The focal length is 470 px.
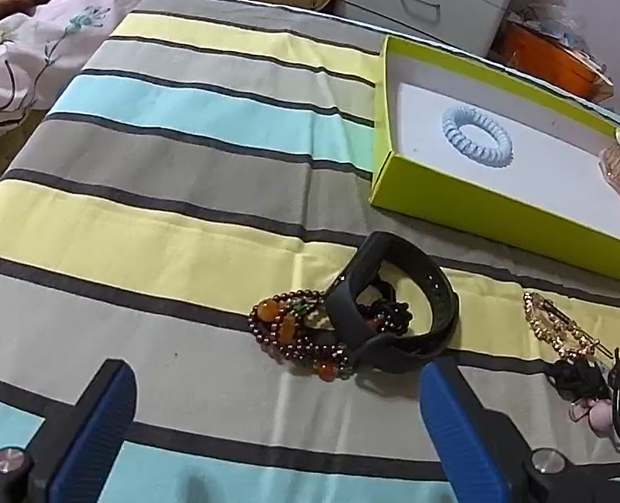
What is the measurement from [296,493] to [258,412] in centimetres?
3.3

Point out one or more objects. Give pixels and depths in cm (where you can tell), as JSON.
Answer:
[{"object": "striped table", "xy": [207, 190], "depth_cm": 22.0}, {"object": "black band", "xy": [397, 304]}, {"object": "dark bead bracelet", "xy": [295, 335]}]

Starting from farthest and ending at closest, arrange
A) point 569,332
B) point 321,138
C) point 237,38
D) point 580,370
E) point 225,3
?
1. point 225,3
2. point 237,38
3. point 321,138
4. point 569,332
5. point 580,370

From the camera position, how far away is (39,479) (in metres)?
0.07

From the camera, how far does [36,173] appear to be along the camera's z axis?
0.659 ft

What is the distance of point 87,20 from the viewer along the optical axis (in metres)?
0.43

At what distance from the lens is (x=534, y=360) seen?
203mm

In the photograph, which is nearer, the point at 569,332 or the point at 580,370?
the point at 580,370

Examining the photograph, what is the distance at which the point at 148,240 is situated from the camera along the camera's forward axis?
195mm

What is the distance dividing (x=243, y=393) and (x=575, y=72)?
131.5 cm

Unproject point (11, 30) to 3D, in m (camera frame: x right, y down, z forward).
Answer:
(-0.305, -0.230, 0.373)

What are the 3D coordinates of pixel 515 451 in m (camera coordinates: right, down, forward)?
(0.041, 0.040, 0.081)

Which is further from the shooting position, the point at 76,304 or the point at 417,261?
the point at 417,261

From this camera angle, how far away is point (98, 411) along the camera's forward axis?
88mm

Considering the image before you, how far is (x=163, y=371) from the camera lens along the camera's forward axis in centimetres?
16.1

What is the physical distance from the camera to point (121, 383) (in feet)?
0.34

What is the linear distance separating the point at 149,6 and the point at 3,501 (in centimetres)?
38.5

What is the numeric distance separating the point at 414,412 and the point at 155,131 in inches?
7.51
